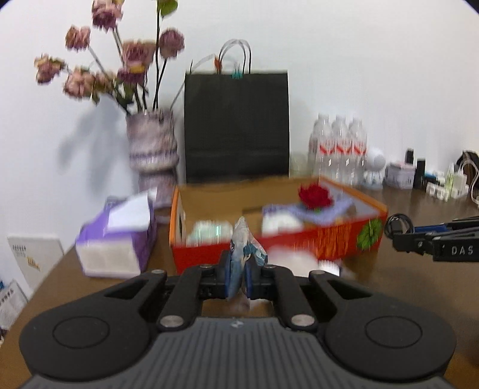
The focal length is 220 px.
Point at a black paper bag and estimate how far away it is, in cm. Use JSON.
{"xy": [236, 120], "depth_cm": 51.0}
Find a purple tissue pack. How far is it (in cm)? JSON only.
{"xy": [117, 253], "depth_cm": 26.7}
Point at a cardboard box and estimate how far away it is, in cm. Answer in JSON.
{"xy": [228, 201], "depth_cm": 47.7}
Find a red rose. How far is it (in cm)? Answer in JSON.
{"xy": [315, 196], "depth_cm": 33.6}
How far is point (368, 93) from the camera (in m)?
0.609
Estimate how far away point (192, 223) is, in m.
0.449
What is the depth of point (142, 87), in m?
0.411
